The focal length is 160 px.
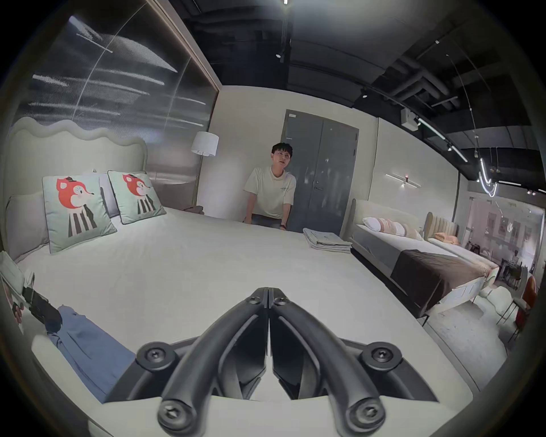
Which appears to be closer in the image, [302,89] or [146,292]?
[146,292]

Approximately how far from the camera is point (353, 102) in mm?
2269

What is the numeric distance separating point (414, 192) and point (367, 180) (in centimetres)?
140.4

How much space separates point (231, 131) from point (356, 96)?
233.5 centimetres

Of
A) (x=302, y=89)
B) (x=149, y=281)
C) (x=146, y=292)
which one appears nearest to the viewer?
(x=146, y=292)

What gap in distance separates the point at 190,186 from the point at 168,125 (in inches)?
43.99

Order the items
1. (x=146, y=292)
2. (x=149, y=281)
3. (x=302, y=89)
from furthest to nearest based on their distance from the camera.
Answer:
(x=302, y=89) > (x=149, y=281) > (x=146, y=292)

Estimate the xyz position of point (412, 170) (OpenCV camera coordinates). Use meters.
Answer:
(3.121, -1.087, 2.625)

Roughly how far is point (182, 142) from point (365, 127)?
10.744 ft

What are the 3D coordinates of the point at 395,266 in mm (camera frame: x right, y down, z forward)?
(1351, 520, 1410)

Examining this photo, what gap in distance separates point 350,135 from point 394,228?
1.88m

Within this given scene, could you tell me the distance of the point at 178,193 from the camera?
7.112ft

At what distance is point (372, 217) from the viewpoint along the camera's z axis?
2495mm

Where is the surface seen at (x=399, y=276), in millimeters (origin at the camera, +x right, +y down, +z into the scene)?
(1333, 598, 1298)

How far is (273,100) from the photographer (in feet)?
8.05

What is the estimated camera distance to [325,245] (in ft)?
3.27

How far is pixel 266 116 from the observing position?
8.267 feet

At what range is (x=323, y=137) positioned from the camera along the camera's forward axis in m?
2.60

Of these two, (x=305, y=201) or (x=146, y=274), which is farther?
(x=305, y=201)

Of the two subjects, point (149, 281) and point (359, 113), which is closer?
point (149, 281)

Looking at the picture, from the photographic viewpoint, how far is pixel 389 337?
30.6 centimetres

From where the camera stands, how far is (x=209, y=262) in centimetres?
59.5

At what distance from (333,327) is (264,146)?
2.76m
